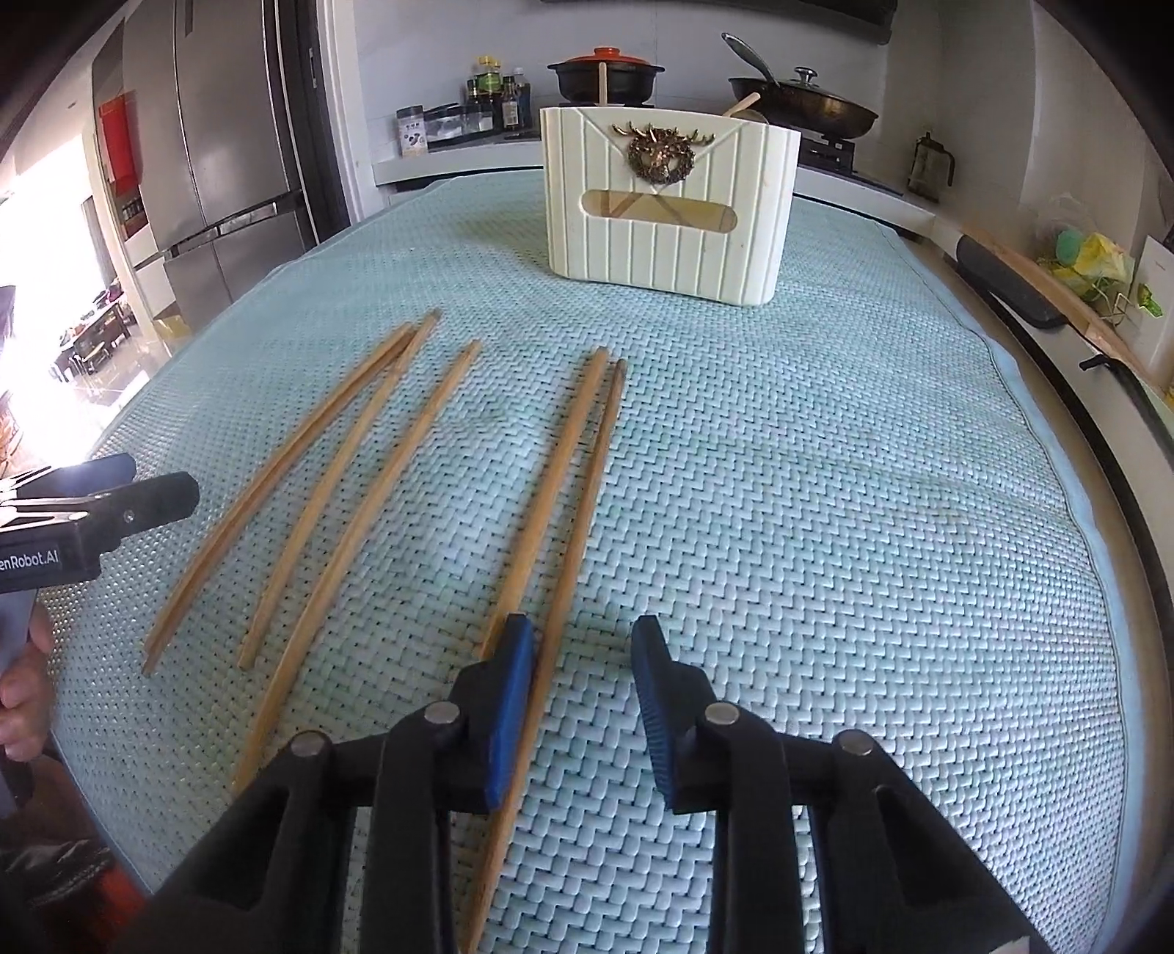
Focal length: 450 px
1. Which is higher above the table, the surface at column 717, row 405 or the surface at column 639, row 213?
The surface at column 639, row 213
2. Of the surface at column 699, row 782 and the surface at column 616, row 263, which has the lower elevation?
The surface at column 616, row 263
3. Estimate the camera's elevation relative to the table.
Around 0.125m
